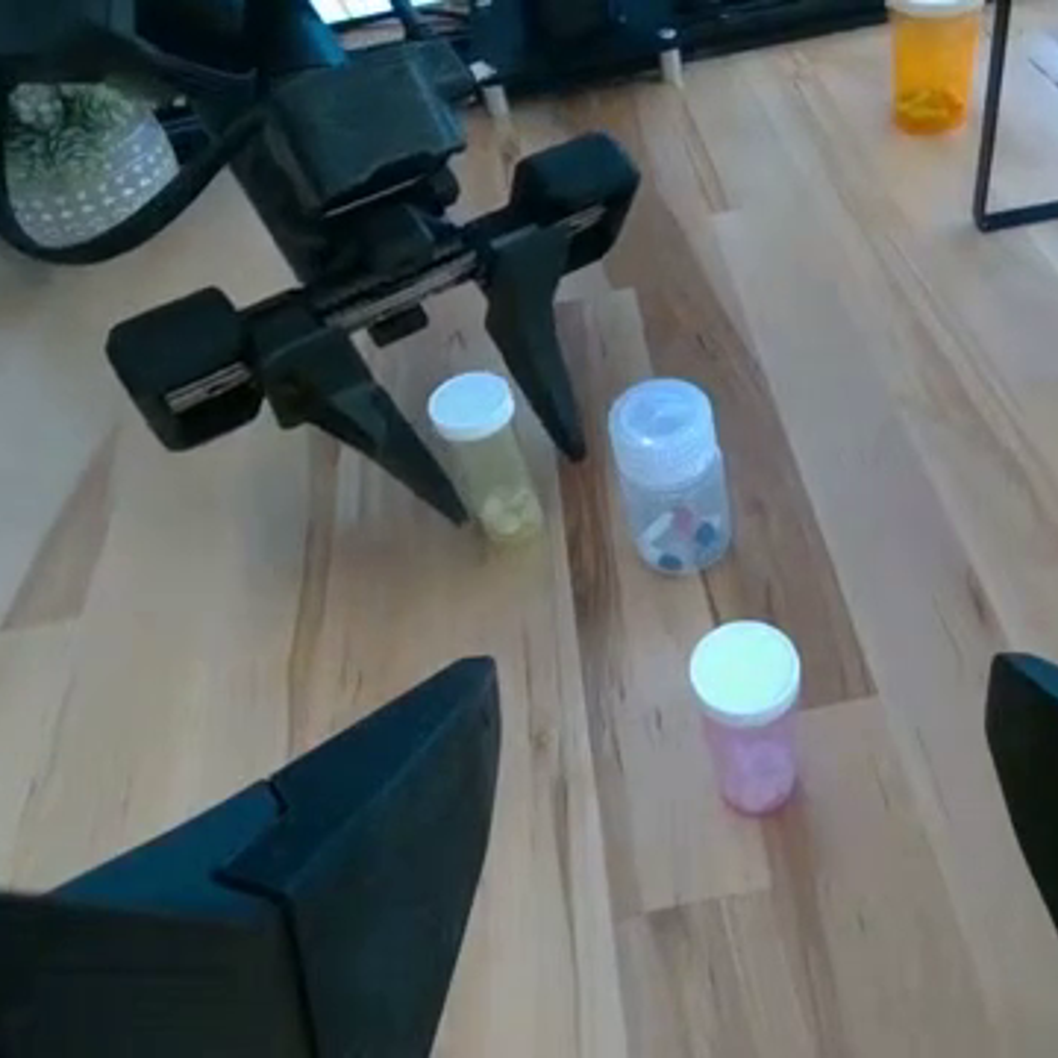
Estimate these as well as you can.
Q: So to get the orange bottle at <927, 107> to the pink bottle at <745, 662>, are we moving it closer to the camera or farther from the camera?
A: Closer.
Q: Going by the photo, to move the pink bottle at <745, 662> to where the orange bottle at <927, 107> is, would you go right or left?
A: Right.
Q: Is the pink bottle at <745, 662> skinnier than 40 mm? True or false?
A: True.
